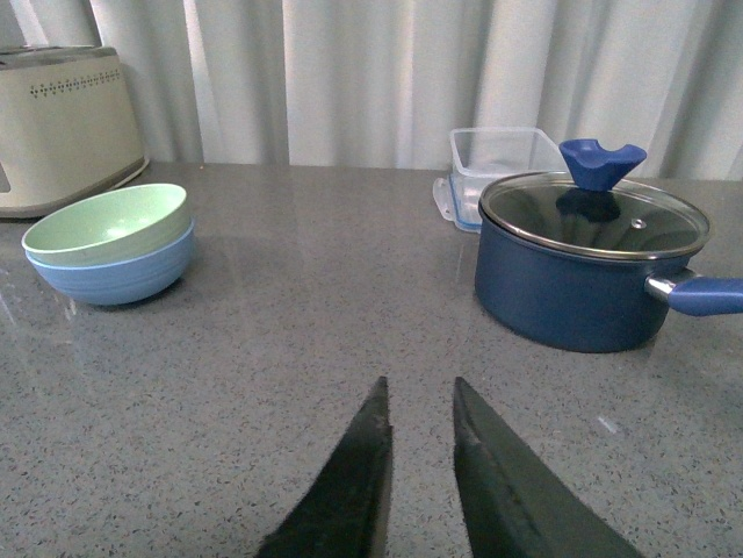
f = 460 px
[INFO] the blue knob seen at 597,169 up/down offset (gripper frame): Down 25 millimetres.
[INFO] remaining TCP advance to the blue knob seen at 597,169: 255 millimetres.
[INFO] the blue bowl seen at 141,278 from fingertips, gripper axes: Left 197 millimetres, then down 113 millimetres, then forward 250 millimetres.
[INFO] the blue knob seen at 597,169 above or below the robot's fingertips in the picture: Above.
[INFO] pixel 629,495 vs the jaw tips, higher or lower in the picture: Lower.
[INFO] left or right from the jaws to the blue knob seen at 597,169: Right.
